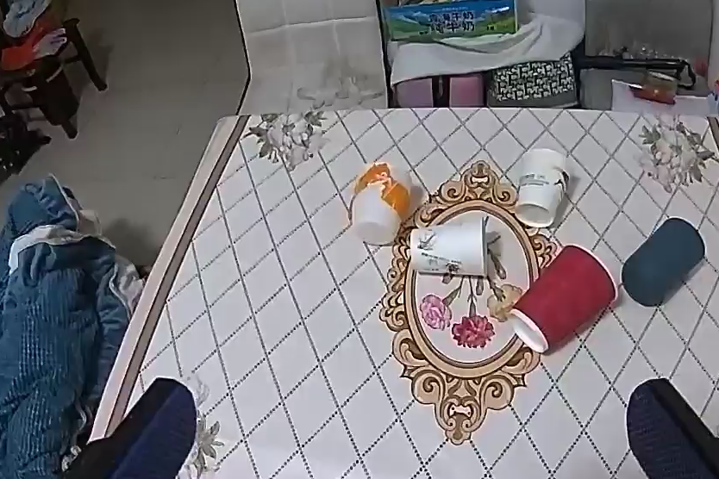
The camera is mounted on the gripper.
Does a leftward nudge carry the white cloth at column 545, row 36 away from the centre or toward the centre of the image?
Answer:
toward the centre
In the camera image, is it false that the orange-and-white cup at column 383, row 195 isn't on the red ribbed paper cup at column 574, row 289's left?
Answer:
yes
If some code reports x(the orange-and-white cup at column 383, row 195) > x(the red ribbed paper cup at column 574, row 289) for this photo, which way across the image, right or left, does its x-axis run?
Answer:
left
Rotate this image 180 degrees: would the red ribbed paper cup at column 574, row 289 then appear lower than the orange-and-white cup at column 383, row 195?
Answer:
no
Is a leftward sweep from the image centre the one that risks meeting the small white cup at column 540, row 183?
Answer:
no
